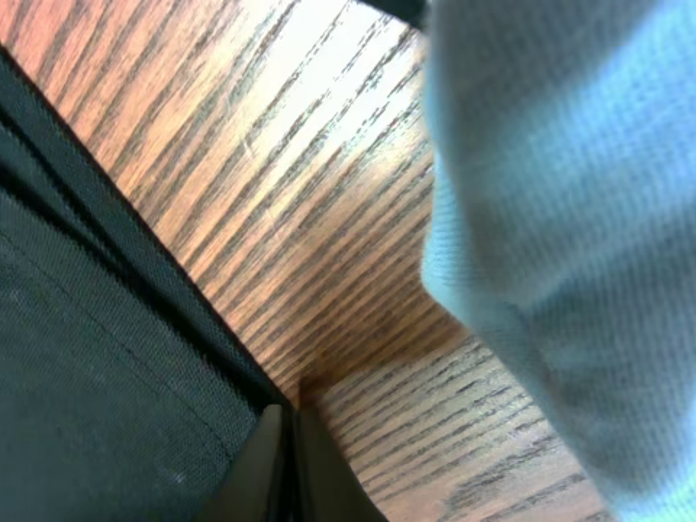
How much reach is still needed along the approach axis to get level with the black shirt at 2,319?
Answer:
roughly 3.4 centimeters
Determine whether the gripper is lined up with the black shirt at 2,319 to a tolerance of 3.5 centimeters. Write 1 for yes and 0 for no.
Answer:
0
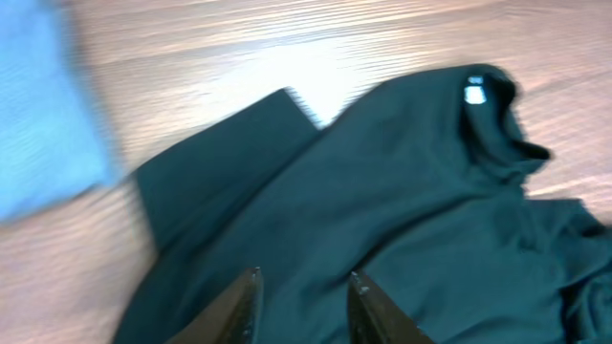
How much reach is still needed along the approach axis to get level with the shirt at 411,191?
Answer:
roughly 20.5 centimeters
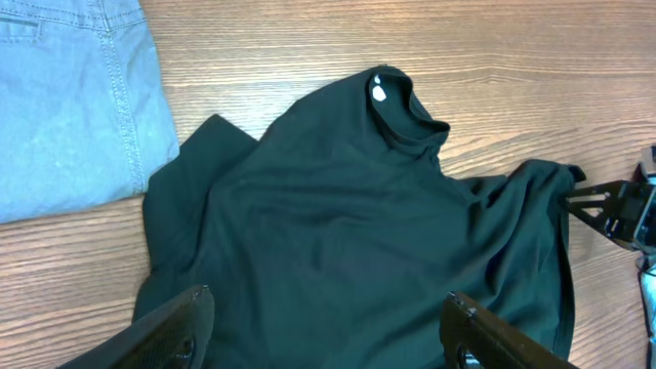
How much reach is still needed along the approach axis to get level with the grey-blue garment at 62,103?
Answer:
roughly 19.6 centimeters
